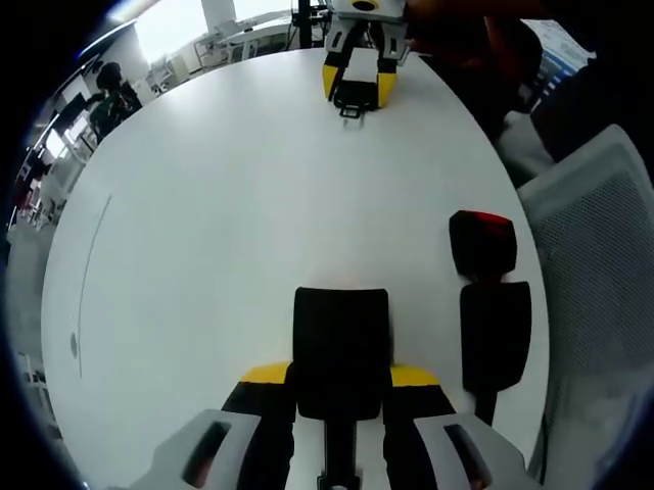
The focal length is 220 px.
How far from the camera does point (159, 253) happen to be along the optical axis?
0.155m

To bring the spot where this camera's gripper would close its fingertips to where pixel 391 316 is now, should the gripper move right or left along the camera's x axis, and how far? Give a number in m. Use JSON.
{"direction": "right", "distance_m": 0.034}

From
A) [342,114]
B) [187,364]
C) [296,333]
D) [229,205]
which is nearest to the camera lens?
[296,333]

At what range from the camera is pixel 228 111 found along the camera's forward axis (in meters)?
0.224

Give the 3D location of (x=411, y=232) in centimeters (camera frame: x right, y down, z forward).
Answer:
(5.8, -2.1, 16.1)

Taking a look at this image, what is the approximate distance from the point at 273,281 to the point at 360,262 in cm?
6.3

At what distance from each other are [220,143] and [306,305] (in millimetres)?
219

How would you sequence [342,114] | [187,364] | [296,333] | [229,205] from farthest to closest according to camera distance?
[342,114] → [229,205] → [187,364] → [296,333]

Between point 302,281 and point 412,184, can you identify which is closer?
point 302,281

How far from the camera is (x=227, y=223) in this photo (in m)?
0.164

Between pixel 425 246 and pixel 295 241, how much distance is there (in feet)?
0.324

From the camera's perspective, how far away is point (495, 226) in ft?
0.407

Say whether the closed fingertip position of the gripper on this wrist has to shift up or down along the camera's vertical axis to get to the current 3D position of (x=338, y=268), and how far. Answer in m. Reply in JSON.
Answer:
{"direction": "up", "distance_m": 0.051}

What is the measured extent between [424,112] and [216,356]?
1.128ft

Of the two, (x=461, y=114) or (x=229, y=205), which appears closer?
(x=229, y=205)

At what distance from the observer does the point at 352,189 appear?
0.174 m

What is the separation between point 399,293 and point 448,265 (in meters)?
0.047

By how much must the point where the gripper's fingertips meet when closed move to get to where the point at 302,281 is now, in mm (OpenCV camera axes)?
(-27, -43, 33)

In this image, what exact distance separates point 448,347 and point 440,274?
0.182 feet

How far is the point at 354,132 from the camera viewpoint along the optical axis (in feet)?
0.653

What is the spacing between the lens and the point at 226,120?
21.5 cm

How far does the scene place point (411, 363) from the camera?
13.0cm

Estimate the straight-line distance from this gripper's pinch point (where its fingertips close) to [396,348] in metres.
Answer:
0.041

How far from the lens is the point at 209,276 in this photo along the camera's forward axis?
0.489ft

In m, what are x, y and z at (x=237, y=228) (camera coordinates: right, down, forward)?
(-0.081, -0.025, 0.162)

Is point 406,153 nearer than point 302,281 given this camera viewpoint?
No

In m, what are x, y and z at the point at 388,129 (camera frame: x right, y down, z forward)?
(0.057, -0.143, 0.203)
